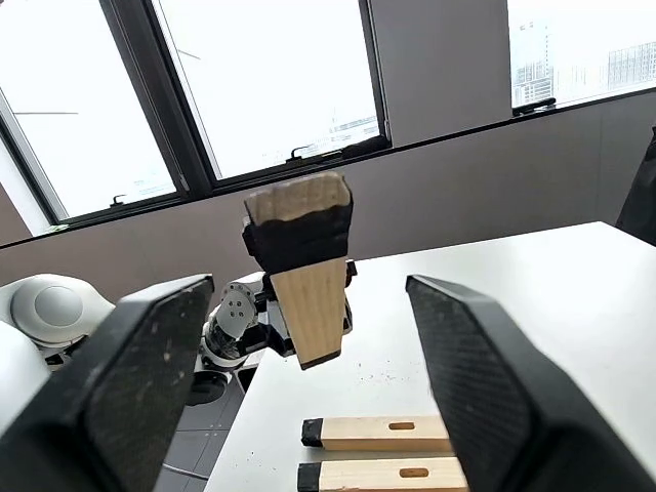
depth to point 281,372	55 centimetres
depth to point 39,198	170 centimetres
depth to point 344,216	10 centimetres
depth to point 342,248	12 centimetres
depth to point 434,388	9 centimetres
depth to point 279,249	11 centimetres
